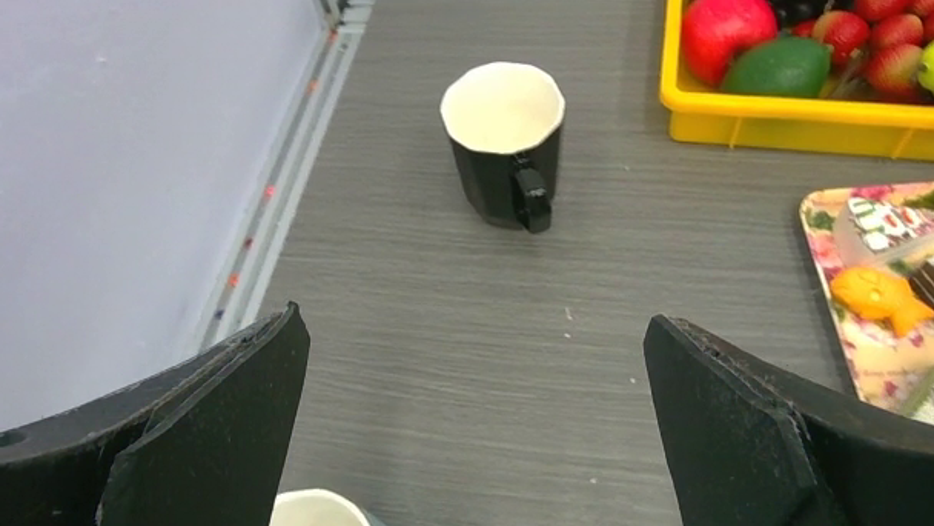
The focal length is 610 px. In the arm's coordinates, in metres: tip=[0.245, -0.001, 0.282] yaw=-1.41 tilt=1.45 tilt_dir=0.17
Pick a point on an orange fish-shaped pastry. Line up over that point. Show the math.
Orange fish-shaped pastry: pixel (876, 294)
Spot straight below the gripper: (532, 521)
Error right in the image ≈ 0.240 m
Error up in the image ≈ 0.131 m
Image right, in the arm's axes = (cos(yaw), sin(yaw)) = (cos(-1.41), sin(-1.41)) = (0.160, -0.987)
Image up, in the arm's axes = (-sin(yaw), cos(yaw)) = (0.987, 0.160)
Move = error right × image right + error up × image up = 0.240 × (0.160, -0.987) + 0.131 × (0.987, 0.160) = (0.168, -0.216) m
Goal = tip + move = (0.245, -0.001) + (0.168, -0.216) = (0.413, -0.217) m
Length of the move = √(0.168² + (-0.216)²) = 0.274 m
Lined up before moving (within 0.02 m)? 0.274 ≥ 0.02, so no
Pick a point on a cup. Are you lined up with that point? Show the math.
Cup: pixel (503, 109)
Spot straight below the gripper: (532, 521)
Error right in the image ≈ -0.005 m
Error up in the image ≈ 0.263 m
Image right, in the arm's axes = (cos(yaw), sin(yaw)) = (cos(-1.41), sin(-1.41)) = (0.160, -0.987)
Image up, in the arm's axes = (-sin(yaw), cos(yaw)) = (0.987, 0.160)
Move = error right × image right + error up × image up = -0.005 × (0.160, -0.987) + 0.263 × (0.987, 0.160) = (0.259, 0.047) m
Goal = tip + move = (0.245, -0.001) + (0.259, 0.047) = (0.504, 0.046) m
Length of the move = √(0.259² + 0.047²) = 0.263 m
Lined up (within 0.02 m)? 0.263 ≥ 0.02, so no
